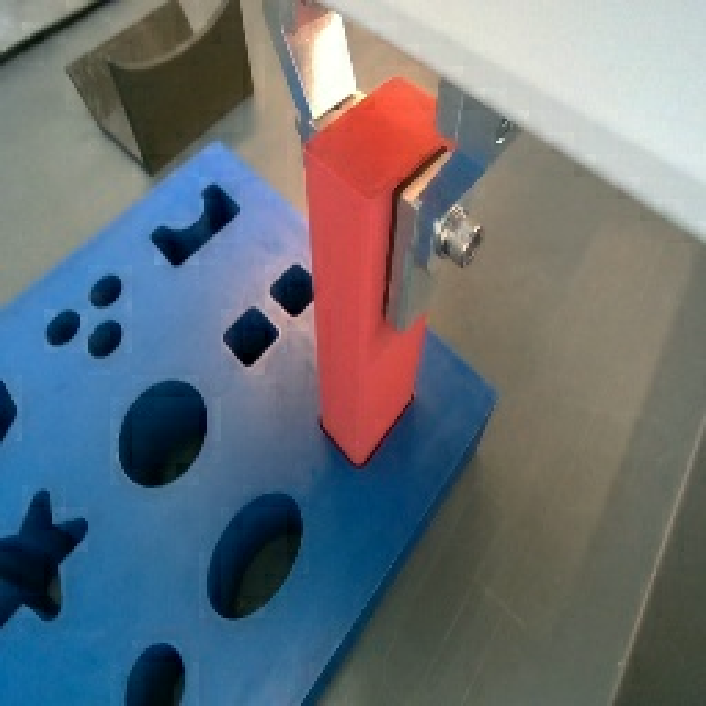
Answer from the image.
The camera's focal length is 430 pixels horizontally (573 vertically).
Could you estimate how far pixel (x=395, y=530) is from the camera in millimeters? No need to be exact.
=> 185 millimetres
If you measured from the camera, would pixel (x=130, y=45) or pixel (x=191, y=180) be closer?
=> pixel (x=191, y=180)
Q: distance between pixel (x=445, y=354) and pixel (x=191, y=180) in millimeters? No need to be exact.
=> 185 millimetres
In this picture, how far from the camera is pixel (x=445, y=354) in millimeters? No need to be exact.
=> 222 millimetres
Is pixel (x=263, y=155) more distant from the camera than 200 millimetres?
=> yes
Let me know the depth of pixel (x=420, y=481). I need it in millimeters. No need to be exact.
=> 194 millimetres
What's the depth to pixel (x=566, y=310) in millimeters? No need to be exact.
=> 292 millimetres
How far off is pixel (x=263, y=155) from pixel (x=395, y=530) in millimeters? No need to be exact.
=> 277 millimetres
